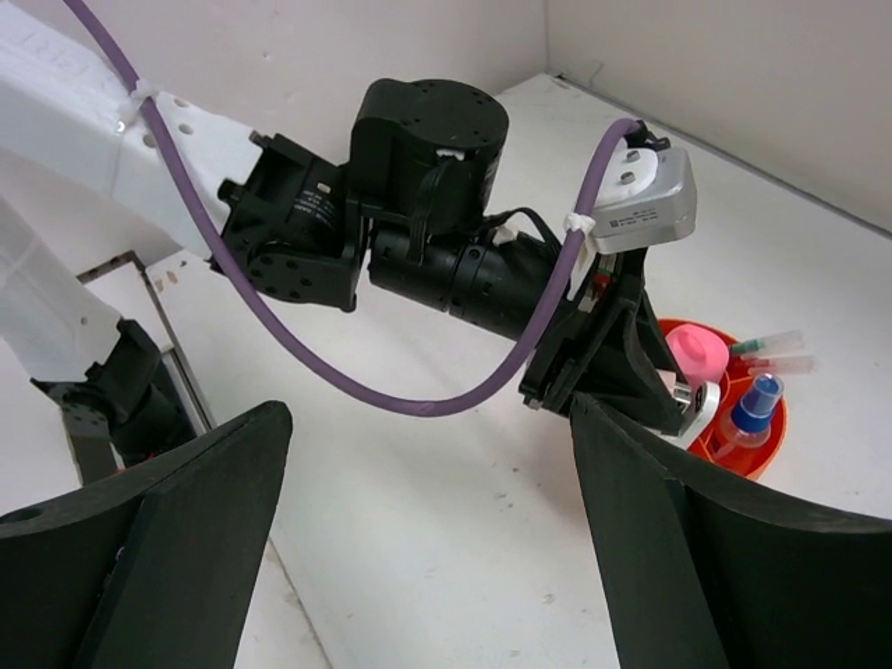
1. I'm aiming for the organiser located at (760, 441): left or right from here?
Right
